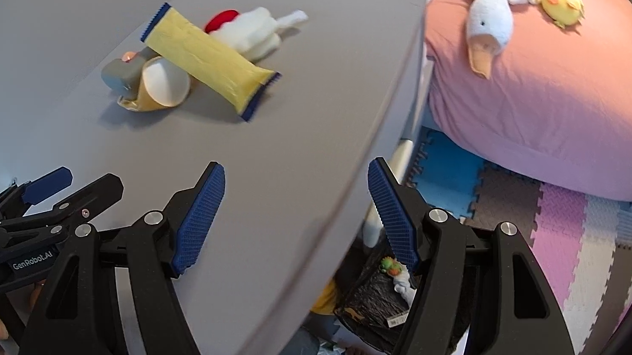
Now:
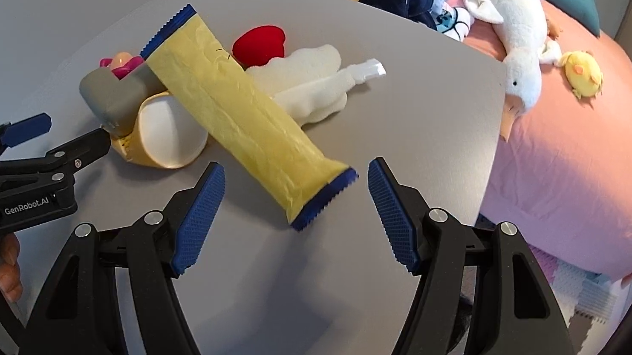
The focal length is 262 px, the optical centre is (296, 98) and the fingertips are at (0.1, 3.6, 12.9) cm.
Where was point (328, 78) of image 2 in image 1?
[260, 26]
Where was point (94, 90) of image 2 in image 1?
[112, 71]
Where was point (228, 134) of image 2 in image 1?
[194, 65]
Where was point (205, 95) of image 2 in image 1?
[180, 48]
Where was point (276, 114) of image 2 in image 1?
[222, 47]
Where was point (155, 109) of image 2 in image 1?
[153, 68]
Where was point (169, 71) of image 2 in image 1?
[158, 42]
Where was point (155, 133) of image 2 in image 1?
[155, 84]
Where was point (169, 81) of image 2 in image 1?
[158, 48]
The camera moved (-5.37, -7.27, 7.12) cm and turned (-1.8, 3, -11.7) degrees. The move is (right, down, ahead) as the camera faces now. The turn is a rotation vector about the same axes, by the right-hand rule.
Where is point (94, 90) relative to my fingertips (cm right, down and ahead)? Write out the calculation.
In image 1: (112, 71)
Lens distortion: too large to triangulate
Depth ~ 15.3 cm
Right of the camera ~ -15.1 cm
Down from the camera ~ -0.6 cm
Offset = (right, down, depth) - fingertips = (-15.1, -0.6, 15.3) - (0.1, 3.6, 12.9) = (-15.2, -4.2, 2.4) cm
Between the fingers? no
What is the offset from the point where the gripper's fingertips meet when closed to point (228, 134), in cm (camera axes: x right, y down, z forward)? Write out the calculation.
In image 1: (194, 65)
Lens distortion: small
With the camera's turn undone = (194, 65) rotated by (1.8, -3, 11.7) degrees = (187, 34)
Parallax in y = 34 - 134 = -100 px
Pixels from centre = 34 - 98 = -64 px
Depth = (focal length * move down - pixels from centre * move ahead) / parallax = (262 * (-7.27) - (-64) * 7.12) / (-100) = (-1904.74 - (-455.68)) / (-100) = -1449.06 / (-100) = 14.5 cm
Right of the camera = (x - centre x) * depth / focal length = (228 - 296) * 14.5 / 262 = -3.8 cm
Down from the camera = (y - centre y) * depth / focal length = (134 - 98) * 14.5 / 262 = 2.0 cm
Offset = (right, down, depth) - fingertips = (-3.8, 2.0, 14.5) - (0.1, 3.6, 12.9) = (-3.9, -1.6, 1.6) cm
Between the fingers? no
